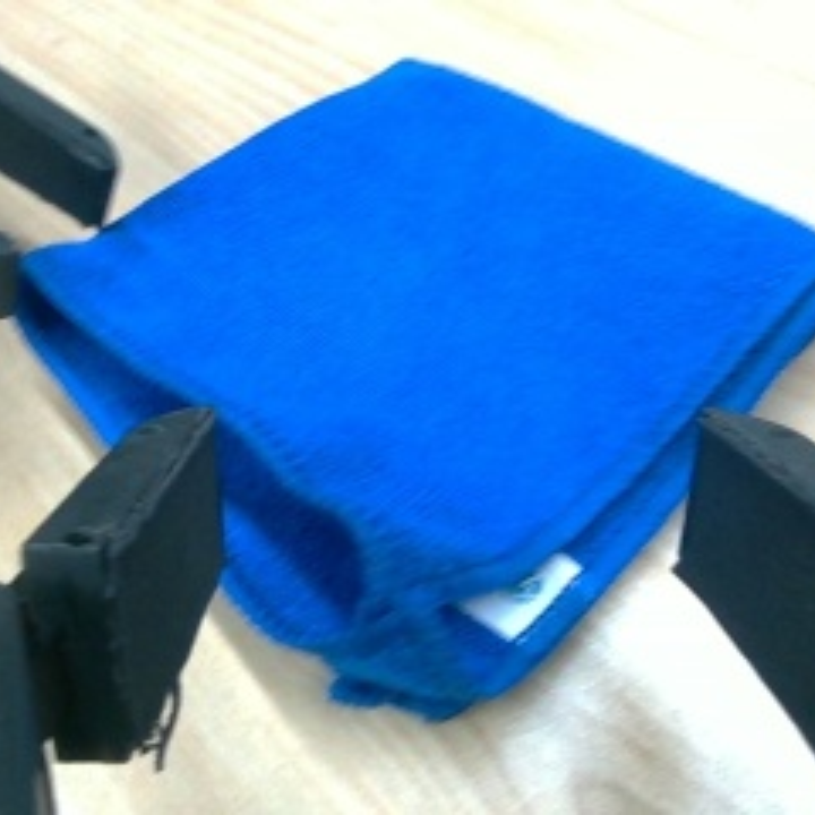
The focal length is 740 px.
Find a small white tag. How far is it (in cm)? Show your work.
Position in the image: (528, 599)
Edges: (484, 623), (574, 576)
Apparent size = sqrt((574 - 484)^2 + (623 - 576)^2) = 102 px
Actual size: about 2.0 cm
Depth = focal length * actual size / apparent size = 740 * 2.0 / 102 = 14.5 cm
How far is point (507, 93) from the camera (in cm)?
21.1
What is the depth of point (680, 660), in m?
0.140
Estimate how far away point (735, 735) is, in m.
0.132
